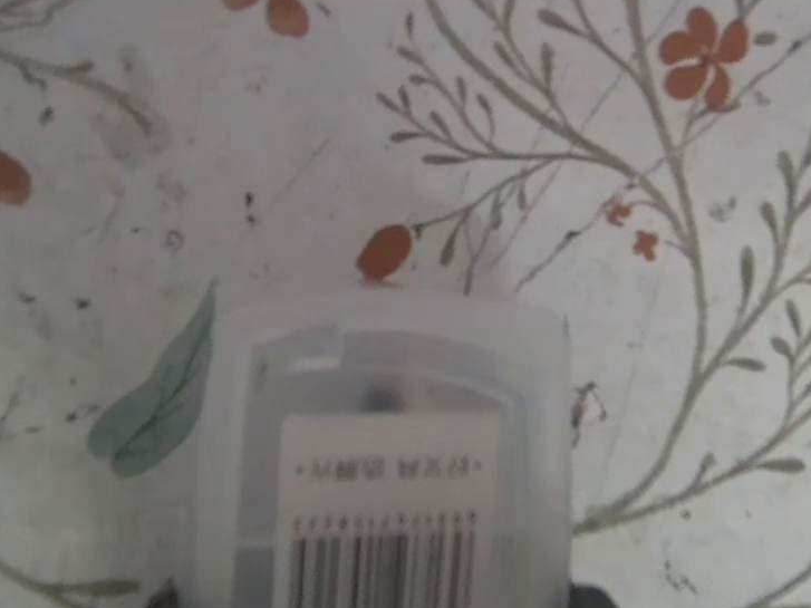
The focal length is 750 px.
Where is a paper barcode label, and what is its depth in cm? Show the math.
Position in the image: (367, 571)
Opposite edges: (286, 574), (472, 564)
Apparent size = √((472 - 286)² + (574 - 564)²) = 186 px
True size ≈ 2.0 cm
Depth = focal length × true size / apparent size = 750 × 2.0 / 186 = 8.1 cm
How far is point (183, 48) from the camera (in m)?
0.094
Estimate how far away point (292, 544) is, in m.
0.080
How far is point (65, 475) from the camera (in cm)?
9.7
